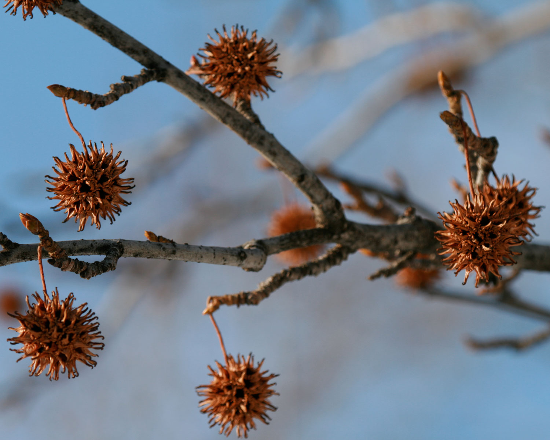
<question>Please report the distance between the lens and the thin stem of seed pod at (467, 158). Report lengths in millimeters.</question>
<answer>284 mm.</answer>
<question>Estimate the camera's range to the spiky seed pod at (57, 335). Report lengths in millimeters.</question>
<answer>249 mm.</answer>
<question>Estimate depth: the bare branch at (280, 280). Report lengths in millimeters.</question>
<answer>318 mm.</answer>
